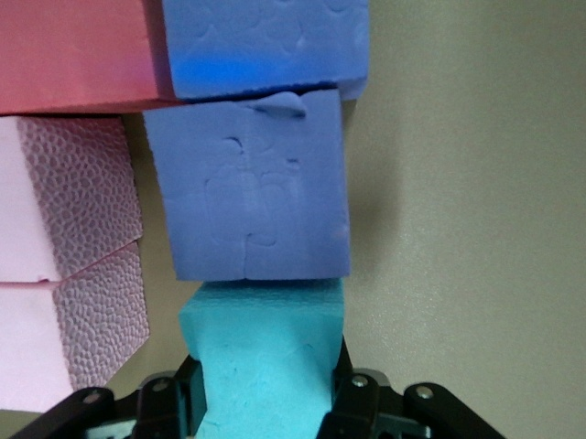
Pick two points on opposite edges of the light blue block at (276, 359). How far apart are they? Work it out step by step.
Real size ≈ 5.3 cm
Endpoints: (194, 359), (337, 359)
Size in pixels = 337 - 194 = 143 px
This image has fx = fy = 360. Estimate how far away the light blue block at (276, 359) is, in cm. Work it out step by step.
Distance from the camera = focal length × real size / size in pixels = 360 × 5.3 / 143 = 13.3 cm
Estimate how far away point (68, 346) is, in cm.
14.1
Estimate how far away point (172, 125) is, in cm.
11.0
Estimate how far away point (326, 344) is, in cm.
12.2
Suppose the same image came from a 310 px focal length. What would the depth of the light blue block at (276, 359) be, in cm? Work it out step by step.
Distance from the camera = focal length × real size / size in pixels = 310 × 5.3 / 143 = 11.5 cm
